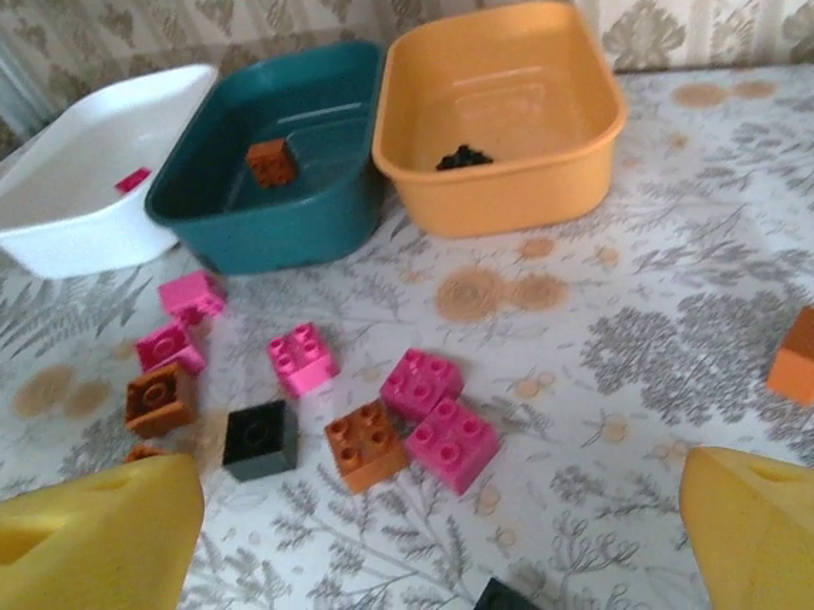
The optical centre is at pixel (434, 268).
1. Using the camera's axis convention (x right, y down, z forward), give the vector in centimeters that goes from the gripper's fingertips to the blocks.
(0.6, 4.4, 16.0)
